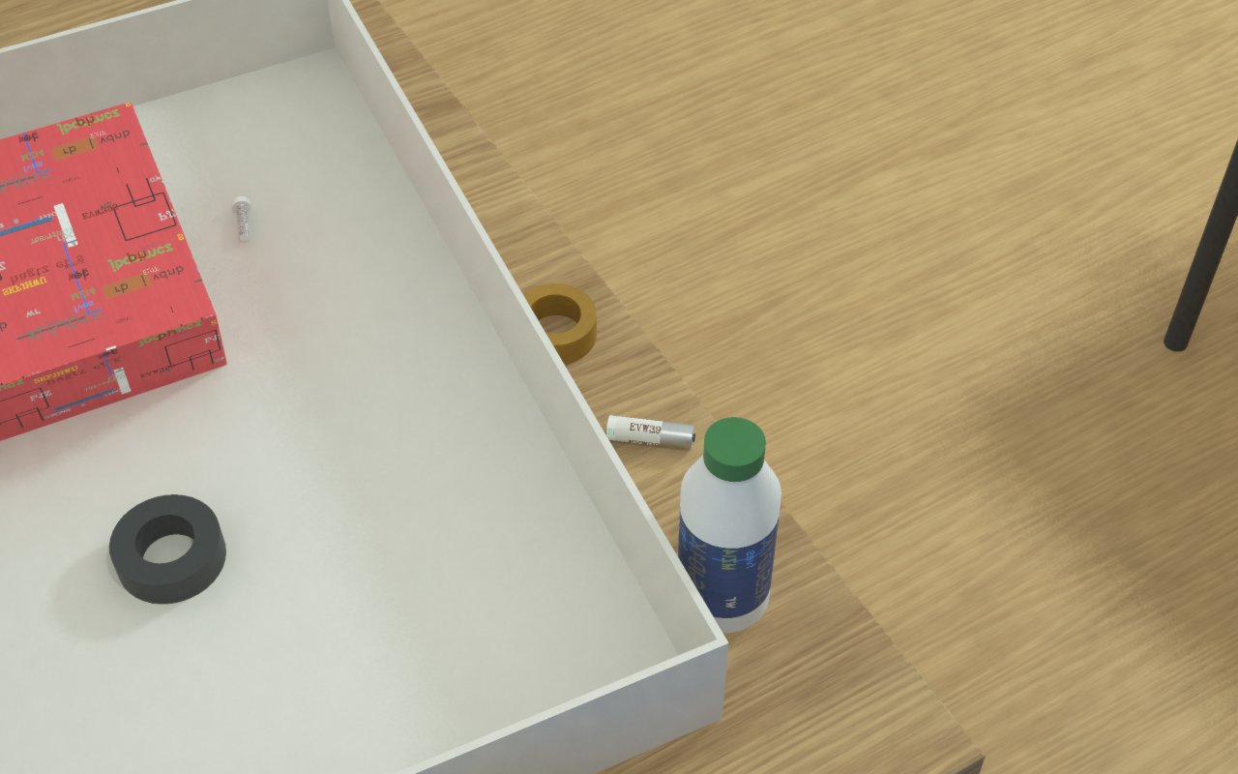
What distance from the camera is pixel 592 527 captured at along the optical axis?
37.57 inches

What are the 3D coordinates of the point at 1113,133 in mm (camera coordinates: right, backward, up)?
(657, -2263, 337)

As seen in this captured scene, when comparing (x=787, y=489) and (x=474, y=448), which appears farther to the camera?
(x=787, y=489)

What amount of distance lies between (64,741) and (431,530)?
0.22m

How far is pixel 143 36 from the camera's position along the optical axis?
1.15 m

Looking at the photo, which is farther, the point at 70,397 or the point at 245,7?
the point at 245,7

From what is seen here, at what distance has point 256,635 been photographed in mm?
910

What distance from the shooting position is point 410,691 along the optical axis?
0.89 metres

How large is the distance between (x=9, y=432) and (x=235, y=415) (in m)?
0.13

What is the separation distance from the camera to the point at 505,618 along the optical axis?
3.007 feet

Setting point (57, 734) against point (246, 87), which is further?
point (246, 87)

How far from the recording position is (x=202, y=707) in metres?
0.88

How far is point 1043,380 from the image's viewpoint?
199.0 cm

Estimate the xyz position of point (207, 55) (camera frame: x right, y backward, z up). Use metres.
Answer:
(-0.285, -1.180, 0.229)

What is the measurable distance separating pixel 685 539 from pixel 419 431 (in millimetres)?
205

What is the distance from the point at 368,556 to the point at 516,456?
106mm

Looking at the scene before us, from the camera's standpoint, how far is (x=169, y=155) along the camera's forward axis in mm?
1151

